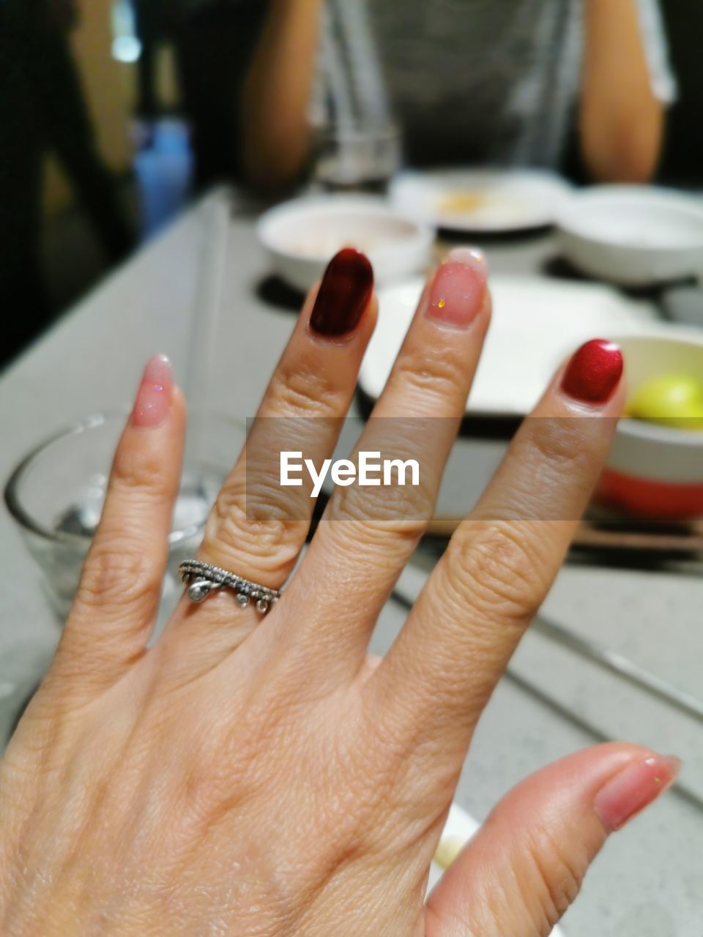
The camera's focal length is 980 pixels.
Guess how far the spot at pixel 620,646 is from the lens. A rough figure will do. approx. 15 inches
Could you estimate how far the white bowl at 340,228 is from the camera? A rough figure will do. approx. 28 inches
Which is the more distant of the spot at pixel 485,779 and the spot at pixel 383,728? the spot at pixel 485,779
Please tell me the depth of the spot at pixel 386,509 as seen from the camera. A rough figure will do. approx. 12 inches
What is the direct line distance between the spot at pixel 620,646 and the white bowl at 340,228? A rough figure will do. approx. 17 inches
how far between the spot at pixel 485,779 and the spot at pixel 386,509
A rough figure will do. approx. 4 inches
